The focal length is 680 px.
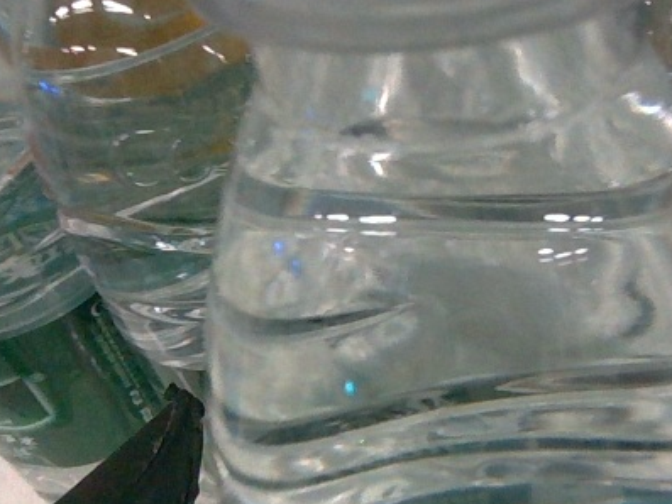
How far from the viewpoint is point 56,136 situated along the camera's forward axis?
0.14m

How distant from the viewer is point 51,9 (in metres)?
0.12

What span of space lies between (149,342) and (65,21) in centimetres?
6.5

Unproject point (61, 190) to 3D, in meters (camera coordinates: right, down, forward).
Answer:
(-0.054, -0.012, 0.141)

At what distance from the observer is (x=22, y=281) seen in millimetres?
159

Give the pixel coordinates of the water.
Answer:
[478, 345]

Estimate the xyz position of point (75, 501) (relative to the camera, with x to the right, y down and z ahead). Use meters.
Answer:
(-0.030, 0.029, 0.081)

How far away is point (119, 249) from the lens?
13.7 cm

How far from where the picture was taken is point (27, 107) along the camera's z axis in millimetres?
141

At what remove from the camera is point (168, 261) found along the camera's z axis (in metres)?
0.13

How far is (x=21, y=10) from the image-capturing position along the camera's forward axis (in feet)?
0.43

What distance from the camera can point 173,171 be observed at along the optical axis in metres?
0.12

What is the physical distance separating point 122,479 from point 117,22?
0.247 ft
